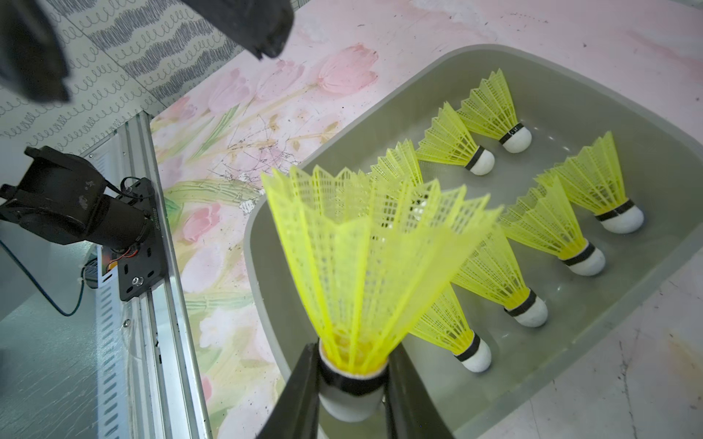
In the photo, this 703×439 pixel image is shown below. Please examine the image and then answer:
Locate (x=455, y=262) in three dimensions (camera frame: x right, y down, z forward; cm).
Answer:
(2.8, 1.2, 6.5)

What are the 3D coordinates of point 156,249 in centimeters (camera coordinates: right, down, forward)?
(-28.1, 4.7, 36.0)

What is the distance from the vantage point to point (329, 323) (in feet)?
0.229

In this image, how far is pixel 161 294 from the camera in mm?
336

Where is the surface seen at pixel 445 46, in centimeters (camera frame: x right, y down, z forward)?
(14.7, -23.7, 37.1)

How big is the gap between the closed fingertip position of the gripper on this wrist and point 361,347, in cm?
2.8

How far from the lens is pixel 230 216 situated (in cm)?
35.8

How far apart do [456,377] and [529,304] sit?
0.083m

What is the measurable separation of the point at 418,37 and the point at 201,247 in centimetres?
44.6

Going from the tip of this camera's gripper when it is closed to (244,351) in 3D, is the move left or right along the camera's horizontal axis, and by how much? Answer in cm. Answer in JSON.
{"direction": "left", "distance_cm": 11.7}

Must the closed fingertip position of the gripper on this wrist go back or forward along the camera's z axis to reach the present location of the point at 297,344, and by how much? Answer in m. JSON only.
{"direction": "forward", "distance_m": 0.130}

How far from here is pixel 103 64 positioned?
0.464 metres

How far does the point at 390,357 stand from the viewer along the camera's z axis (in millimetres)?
81

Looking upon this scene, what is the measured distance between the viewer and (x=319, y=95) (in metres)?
0.407

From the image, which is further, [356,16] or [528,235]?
[356,16]

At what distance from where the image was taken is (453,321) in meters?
0.196

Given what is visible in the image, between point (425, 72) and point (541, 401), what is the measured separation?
306 millimetres

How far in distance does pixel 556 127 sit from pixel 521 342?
0.679 feet

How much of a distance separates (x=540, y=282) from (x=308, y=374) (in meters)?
0.237

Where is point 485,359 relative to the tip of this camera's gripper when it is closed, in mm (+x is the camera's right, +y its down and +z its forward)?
(109, 57, 100)

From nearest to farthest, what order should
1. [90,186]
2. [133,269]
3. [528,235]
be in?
1. [528,235]
2. [90,186]
3. [133,269]

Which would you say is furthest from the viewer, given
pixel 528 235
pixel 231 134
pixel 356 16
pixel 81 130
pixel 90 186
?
pixel 81 130

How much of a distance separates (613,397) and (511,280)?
0.348ft

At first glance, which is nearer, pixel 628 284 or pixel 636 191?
pixel 628 284

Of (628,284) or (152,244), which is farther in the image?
(152,244)

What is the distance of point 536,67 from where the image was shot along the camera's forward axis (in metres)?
0.244

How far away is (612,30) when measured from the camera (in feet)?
0.996
